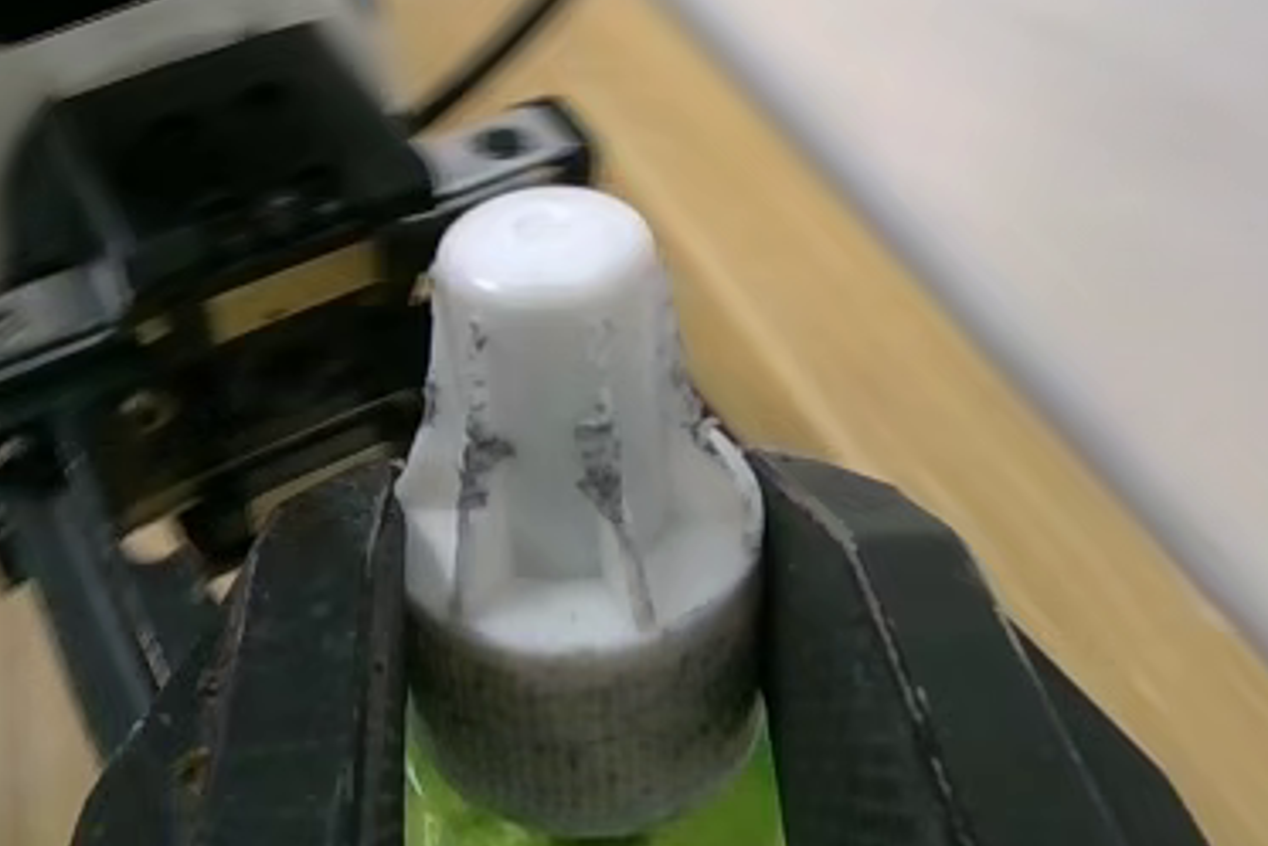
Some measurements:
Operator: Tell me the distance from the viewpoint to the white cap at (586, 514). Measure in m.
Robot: 0.083 m.
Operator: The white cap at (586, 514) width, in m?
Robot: 0.023 m.
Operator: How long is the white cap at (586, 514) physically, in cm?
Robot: 4.3 cm.
